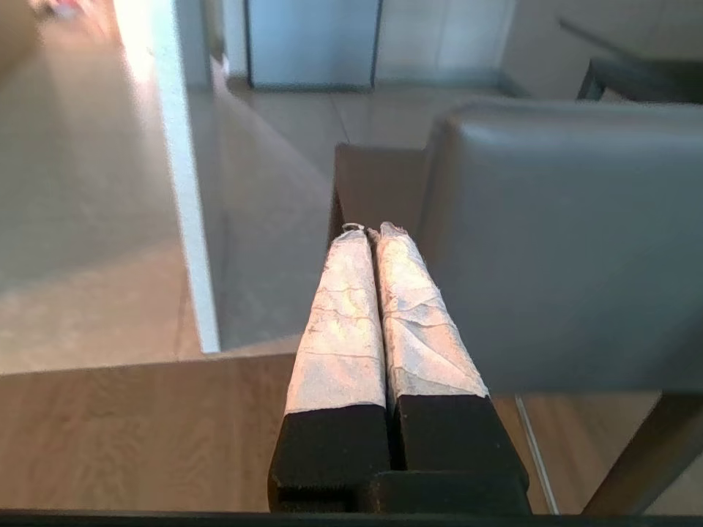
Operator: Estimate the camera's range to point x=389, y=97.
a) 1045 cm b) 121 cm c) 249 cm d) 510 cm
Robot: c)
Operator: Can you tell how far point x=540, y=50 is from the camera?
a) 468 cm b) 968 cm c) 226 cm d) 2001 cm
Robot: c)
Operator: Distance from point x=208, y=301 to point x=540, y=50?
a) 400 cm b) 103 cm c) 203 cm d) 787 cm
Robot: c)
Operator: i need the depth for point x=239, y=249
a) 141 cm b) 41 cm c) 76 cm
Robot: a)
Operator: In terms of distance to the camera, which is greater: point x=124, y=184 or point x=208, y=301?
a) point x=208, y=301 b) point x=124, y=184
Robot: b)
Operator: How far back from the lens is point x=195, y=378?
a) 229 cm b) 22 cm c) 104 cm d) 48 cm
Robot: c)
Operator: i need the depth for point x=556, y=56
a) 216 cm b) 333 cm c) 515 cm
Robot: a)
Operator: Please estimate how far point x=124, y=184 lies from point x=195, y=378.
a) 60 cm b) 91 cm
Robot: b)
